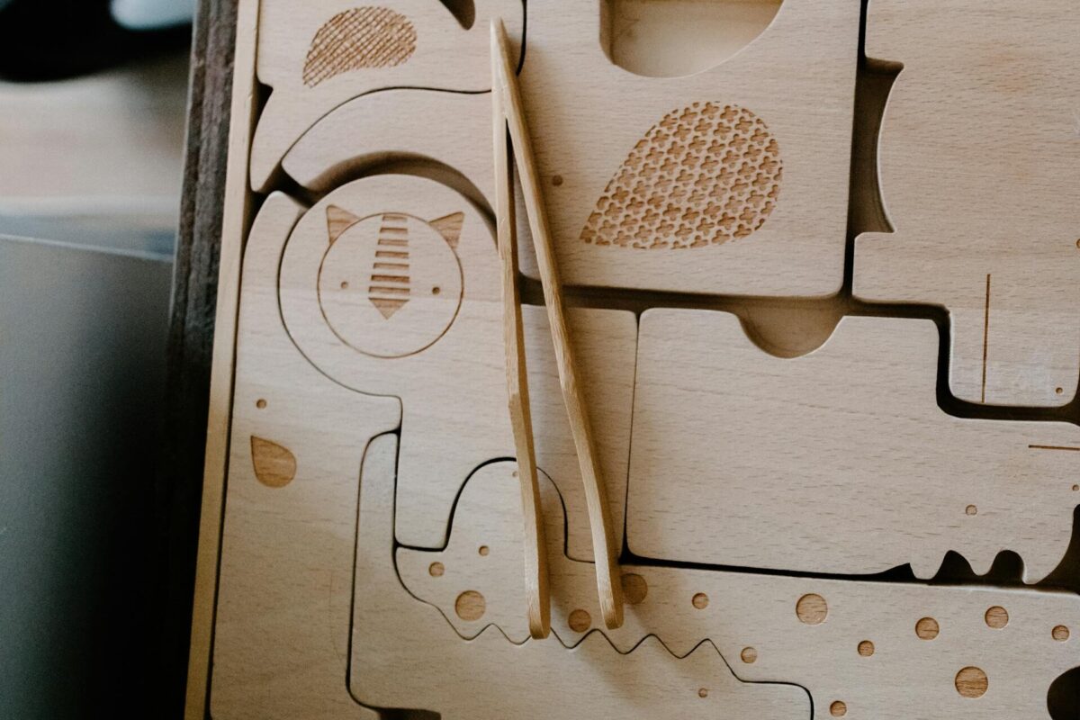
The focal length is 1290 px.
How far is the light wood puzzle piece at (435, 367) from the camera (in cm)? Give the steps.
Endpoints: (379, 174), (584, 560)
Real span ≈ 11.0 cm
Span in the image = √((584 − 379)² + (560 − 174)²) = 437 px
Distance from the camera = focal length × real span / span in the image = 1290 × 11.0 / 437 = 32.5 cm
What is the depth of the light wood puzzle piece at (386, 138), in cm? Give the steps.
Endpoints: (282, 159), (492, 180)
Real span ≈ 5.3 cm
Span in the image = √((492 − 282)² + (180 − 159)²) = 211 px
Distance from the camera = focal length × real span / span in the image = 1290 × 5.3 / 211 = 32.4 cm
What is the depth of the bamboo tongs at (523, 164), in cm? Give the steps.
Endpoints: (496, 19), (550, 620)
Real span ≈ 14.6 cm
Span in the image = √((550 − 496)² + (620 − 19)²) = 603 px
Distance from the camera = focal length × real span / span in the image = 1290 × 14.6 / 603 = 31.2 cm
